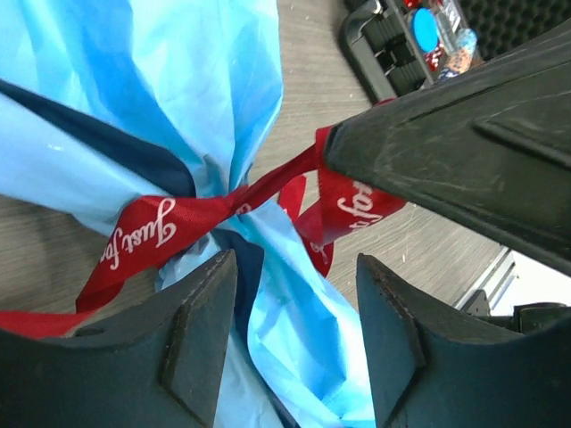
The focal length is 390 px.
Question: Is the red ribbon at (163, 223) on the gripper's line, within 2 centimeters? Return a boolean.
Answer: False

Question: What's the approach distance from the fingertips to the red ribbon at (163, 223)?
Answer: Approx. 0.8 centimeters

